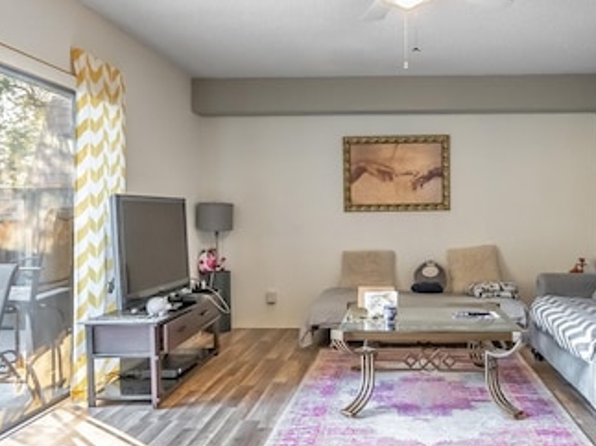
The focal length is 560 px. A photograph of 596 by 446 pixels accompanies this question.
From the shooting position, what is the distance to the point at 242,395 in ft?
12.3

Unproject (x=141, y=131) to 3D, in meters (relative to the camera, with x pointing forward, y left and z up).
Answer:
(4.59, 1.22, 0.72)

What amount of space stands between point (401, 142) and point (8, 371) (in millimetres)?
3957

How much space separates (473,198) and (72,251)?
148 inches

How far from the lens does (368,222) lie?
581 centimetres

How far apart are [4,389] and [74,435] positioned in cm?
47

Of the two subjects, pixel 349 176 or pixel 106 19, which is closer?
pixel 106 19

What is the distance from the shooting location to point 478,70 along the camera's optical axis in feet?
17.1

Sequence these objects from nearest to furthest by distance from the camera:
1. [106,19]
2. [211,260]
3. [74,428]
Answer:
[74,428], [106,19], [211,260]

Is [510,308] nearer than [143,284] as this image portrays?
No

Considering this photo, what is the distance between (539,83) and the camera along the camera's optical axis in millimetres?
5303

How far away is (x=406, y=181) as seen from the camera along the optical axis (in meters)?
5.73

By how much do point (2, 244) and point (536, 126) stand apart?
4.81 metres

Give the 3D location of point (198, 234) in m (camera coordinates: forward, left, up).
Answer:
(5.79, 0.98, -0.12)

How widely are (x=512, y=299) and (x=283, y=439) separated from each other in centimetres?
279

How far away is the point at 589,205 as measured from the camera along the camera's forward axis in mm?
5484

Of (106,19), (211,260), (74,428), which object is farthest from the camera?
(211,260)

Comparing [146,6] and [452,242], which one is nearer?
[146,6]

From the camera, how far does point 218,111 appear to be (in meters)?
5.76

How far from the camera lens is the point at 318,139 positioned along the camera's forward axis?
587 centimetres

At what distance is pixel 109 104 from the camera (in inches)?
155

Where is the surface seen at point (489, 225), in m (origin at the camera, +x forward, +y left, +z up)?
(5.62, -2.01, -0.03)

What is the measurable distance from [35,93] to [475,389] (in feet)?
10.9
